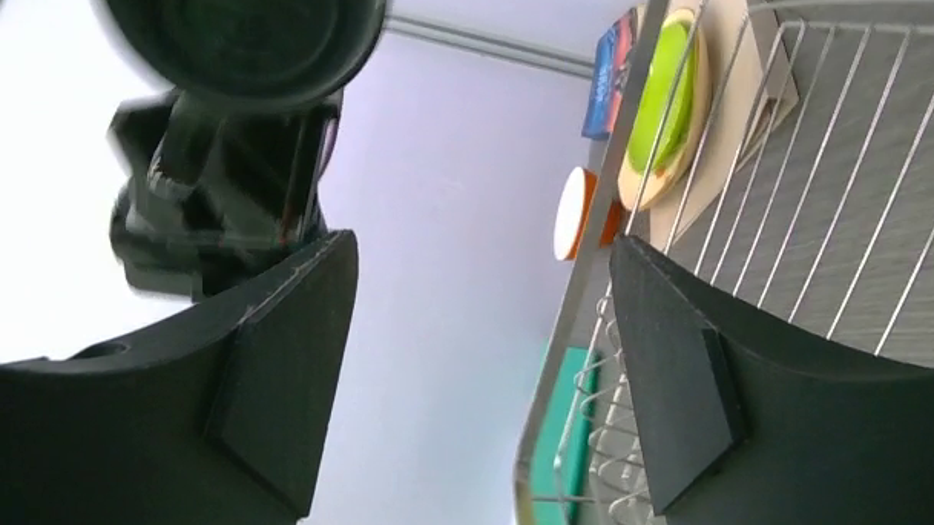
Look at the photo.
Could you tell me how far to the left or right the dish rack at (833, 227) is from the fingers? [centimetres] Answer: 18.9 centimetres to the right
